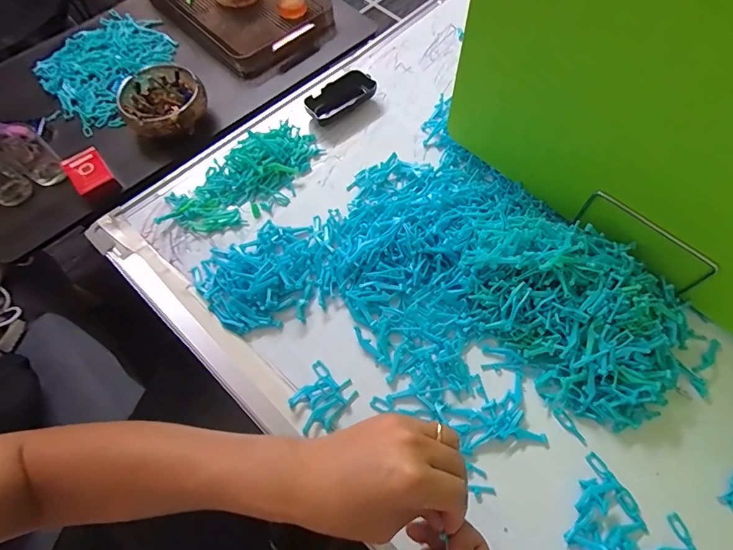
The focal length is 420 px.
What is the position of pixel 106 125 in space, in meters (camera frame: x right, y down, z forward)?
(-0.478, -0.278, 0.824)

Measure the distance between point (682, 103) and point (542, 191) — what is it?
0.187 metres

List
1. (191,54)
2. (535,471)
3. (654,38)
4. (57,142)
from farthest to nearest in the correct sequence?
(191,54) → (57,142) → (654,38) → (535,471)

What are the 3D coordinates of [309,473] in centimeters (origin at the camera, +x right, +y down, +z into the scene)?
(-3.8, 13.5, 29.0)

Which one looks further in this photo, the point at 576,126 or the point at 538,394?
the point at 576,126

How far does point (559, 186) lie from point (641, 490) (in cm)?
37.7

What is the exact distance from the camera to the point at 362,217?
0.538 m

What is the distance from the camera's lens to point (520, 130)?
1.730ft

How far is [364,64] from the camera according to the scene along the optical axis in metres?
0.669

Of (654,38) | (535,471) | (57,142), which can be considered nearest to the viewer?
(535,471)

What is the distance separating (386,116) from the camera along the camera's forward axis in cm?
62.7

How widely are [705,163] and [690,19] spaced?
0.165 metres

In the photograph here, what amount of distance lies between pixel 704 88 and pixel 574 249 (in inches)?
10.67

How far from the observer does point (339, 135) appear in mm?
613

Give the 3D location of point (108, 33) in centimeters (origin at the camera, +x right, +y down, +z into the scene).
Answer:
(-52.1, -49.2, 90.3)

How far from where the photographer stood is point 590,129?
0.518 m

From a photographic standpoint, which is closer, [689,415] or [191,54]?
[689,415]

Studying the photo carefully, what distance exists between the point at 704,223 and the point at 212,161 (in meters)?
0.654

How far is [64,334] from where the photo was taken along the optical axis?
73.6 cm

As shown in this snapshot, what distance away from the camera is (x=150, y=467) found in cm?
32.5

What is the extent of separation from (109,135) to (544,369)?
84.4 cm

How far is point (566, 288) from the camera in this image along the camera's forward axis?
42.8 centimetres

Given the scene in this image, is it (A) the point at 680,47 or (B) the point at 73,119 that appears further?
(B) the point at 73,119
